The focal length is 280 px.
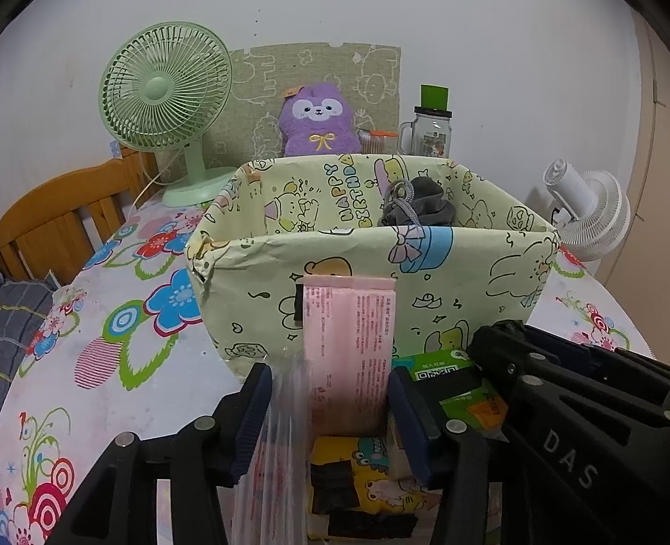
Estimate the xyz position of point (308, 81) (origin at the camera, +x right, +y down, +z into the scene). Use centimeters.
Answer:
(-5.2, -40.8, 49.6)

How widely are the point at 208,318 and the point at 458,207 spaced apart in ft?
0.705

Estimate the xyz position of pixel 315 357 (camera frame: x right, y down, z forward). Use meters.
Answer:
(-0.008, 0.036, 0.115)

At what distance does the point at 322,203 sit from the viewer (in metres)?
0.249

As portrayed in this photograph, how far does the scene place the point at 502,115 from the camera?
0.558m

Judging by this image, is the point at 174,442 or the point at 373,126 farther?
the point at 373,126

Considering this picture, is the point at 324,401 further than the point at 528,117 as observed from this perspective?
No

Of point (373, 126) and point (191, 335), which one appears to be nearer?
point (191, 335)

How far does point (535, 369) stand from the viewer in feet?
0.257

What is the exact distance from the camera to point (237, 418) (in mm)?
74

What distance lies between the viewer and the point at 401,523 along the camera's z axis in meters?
0.072

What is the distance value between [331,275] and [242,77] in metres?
0.581

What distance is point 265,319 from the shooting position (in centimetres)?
12.3

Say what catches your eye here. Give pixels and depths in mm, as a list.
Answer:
- green desk fan (163, 85): 273 mm

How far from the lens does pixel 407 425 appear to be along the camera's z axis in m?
0.082

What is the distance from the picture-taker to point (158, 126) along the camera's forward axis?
0.315 m

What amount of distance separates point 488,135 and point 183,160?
74.6 centimetres

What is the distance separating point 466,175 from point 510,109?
1.963 ft
